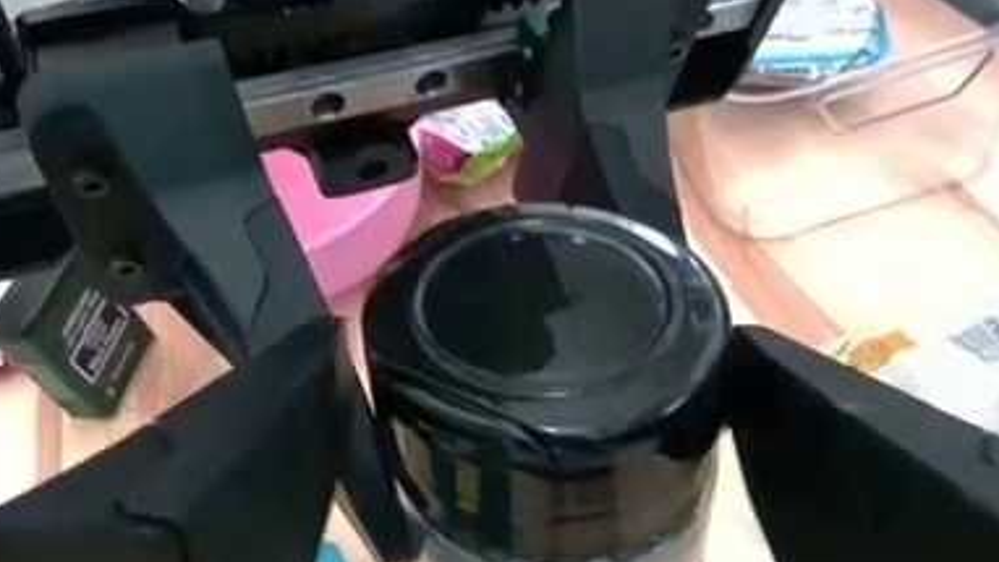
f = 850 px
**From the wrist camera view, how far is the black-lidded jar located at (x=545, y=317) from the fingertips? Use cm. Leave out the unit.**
1.1

